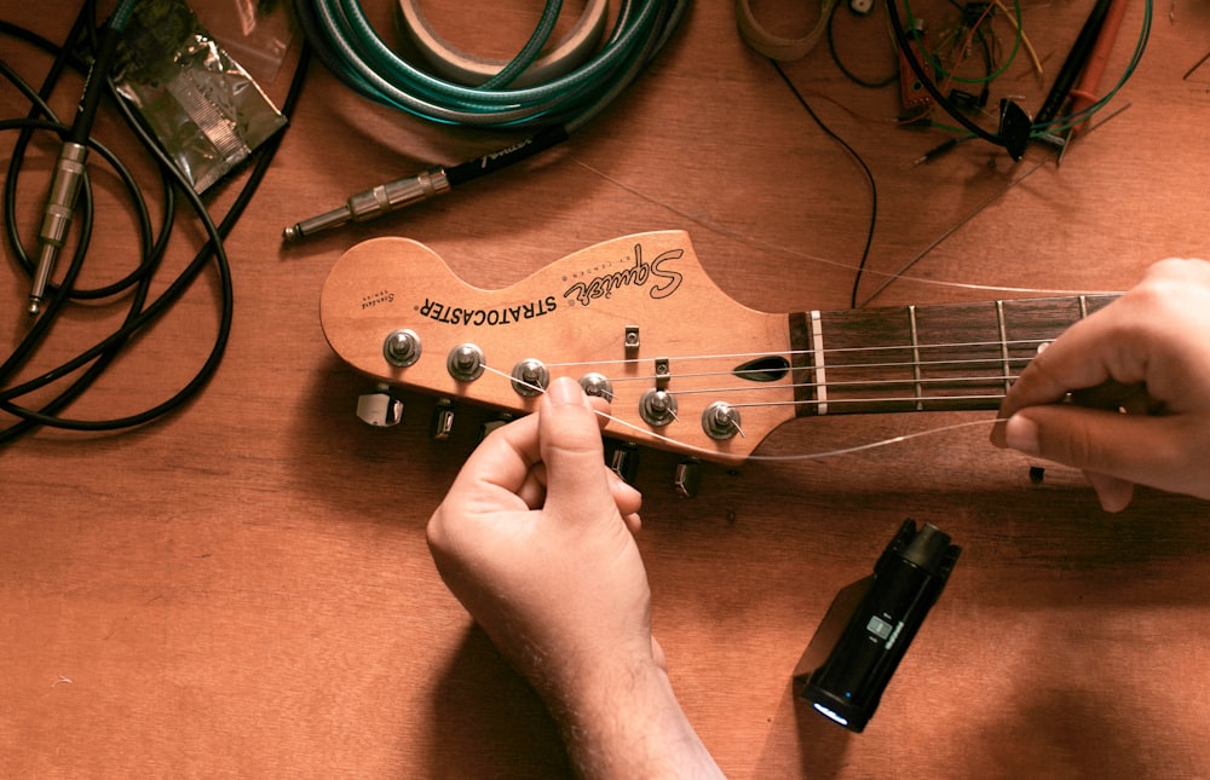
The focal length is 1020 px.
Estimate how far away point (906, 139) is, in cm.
44.8
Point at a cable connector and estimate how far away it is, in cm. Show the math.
Position in the image: (57, 218)
Endpoints: (32, 316), (75, 143)
Apparent size = √((75 − 32)² + (316 − 143)²) = 178 px
True size ≈ 7.2 cm
Depth = focal length × true size ÷ apparent size = 1020 × 7.2 ÷ 178 = 41.3 cm
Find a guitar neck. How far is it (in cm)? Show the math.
Position in the image: (922, 353)
Endpoints: (794, 375), (1113, 298)
Apparent size = √((1113 − 794)² + (375 − 298)²) = 328 px
True size ≈ 13.0 cm
Depth = focal length × true size ÷ apparent size = 1020 × 13.0 ÷ 328 = 40.4 cm
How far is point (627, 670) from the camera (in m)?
0.356
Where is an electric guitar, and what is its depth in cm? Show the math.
Position in the image: (670, 340)
Endpoints: (326, 322), (1106, 304)
Apparent size = √((1106 − 326)² + (322 − 304)²) = 780 px
True size ≈ 30.4 cm
Depth = focal length × true size ÷ apparent size = 1020 × 30.4 ÷ 780 = 39.8 cm
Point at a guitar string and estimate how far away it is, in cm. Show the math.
Position in the image: (759, 457)
Endpoints: (483, 367), (991, 425)
Apparent size = √((991 − 483)² + (425 − 367)²) = 511 px
True size ≈ 19.8 cm
Depth = focal length × true size ÷ apparent size = 1020 × 19.8 ÷ 511 = 39.5 cm
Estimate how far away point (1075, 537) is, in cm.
42.7
